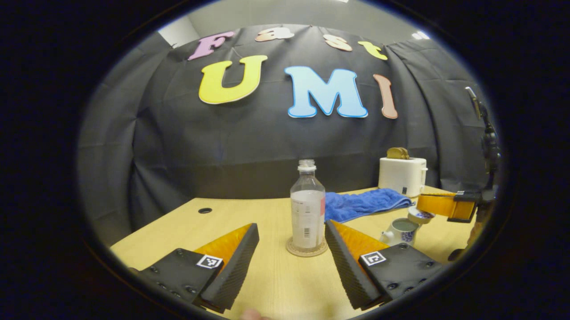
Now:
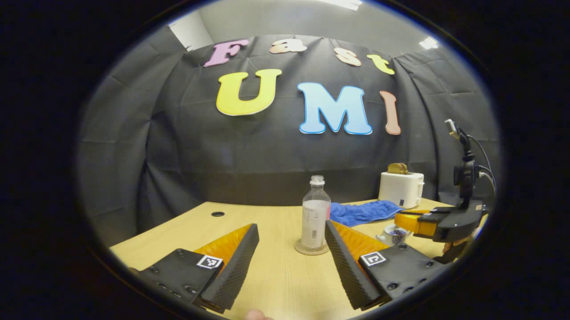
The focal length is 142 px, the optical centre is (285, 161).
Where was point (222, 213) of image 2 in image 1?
[210, 209]
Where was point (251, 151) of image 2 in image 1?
[236, 140]
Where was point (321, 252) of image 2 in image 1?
[317, 253]
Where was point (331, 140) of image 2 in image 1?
[323, 124]
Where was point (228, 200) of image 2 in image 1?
[216, 195]
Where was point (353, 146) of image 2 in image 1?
[348, 130]
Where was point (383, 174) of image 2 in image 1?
[382, 159]
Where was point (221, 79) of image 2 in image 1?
[204, 69]
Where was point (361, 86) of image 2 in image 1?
[353, 69]
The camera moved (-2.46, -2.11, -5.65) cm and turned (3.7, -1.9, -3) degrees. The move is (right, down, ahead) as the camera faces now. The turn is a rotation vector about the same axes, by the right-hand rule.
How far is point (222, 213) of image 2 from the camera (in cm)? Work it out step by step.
In image 1: (210, 209)
Lens distortion: too large to triangulate
Depth ≈ 51.4 cm
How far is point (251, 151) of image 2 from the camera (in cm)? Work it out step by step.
In image 1: (236, 140)
Lens distortion: small
With the camera's turn undone = (236, 140) rotated by (-3.7, 1.9, 3) degrees = (242, 147)
Disparity in x = 242 − 251 = -9 px, too small to triangulate
Depth ≈ 63.7 cm
